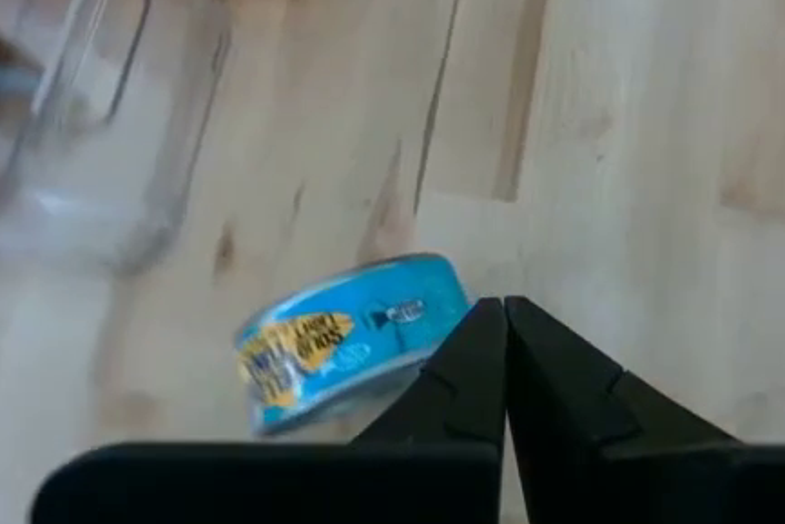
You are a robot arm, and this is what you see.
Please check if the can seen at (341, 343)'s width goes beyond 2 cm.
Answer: yes
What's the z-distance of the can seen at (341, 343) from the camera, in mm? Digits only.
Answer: 171
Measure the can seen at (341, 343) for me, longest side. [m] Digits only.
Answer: 0.074
